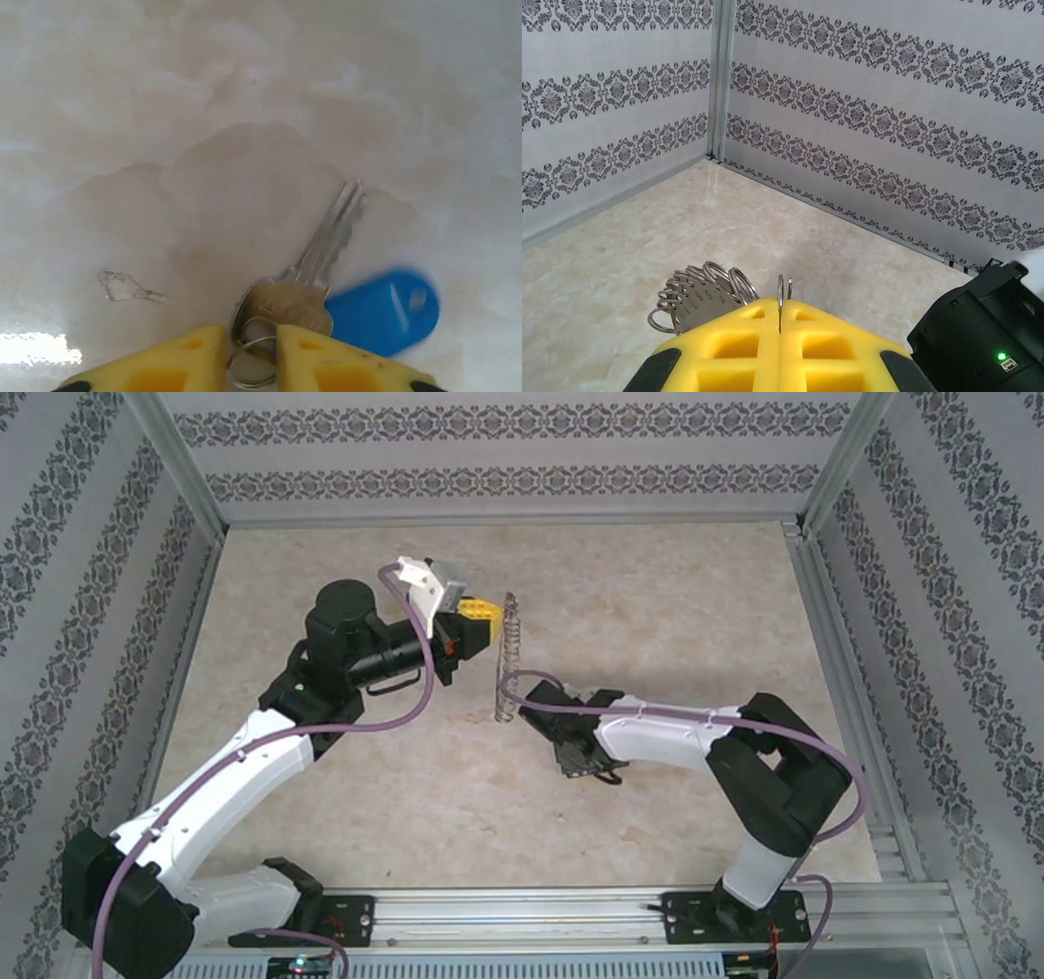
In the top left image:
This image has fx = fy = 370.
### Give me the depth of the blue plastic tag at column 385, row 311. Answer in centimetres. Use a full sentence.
The blue plastic tag at column 385, row 311 is at a depth of 10 cm.

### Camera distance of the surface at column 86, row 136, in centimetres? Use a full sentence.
Along the camera's viewing axis, the surface at column 86, row 136 is 8 cm out.

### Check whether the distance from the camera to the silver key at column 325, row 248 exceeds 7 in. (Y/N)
N

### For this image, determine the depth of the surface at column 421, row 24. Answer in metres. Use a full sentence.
Looking through the camera, the surface at column 421, row 24 is about 0.10 m away.

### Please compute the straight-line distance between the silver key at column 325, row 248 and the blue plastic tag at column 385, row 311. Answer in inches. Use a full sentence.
The 3D distance between the silver key at column 325, row 248 and the blue plastic tag at column 385, row 311 comes to 1 in.

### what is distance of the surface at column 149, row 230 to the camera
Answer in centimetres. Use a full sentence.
From where the picture was taken, the surface at column 149, row 230 is about 9 cm away.

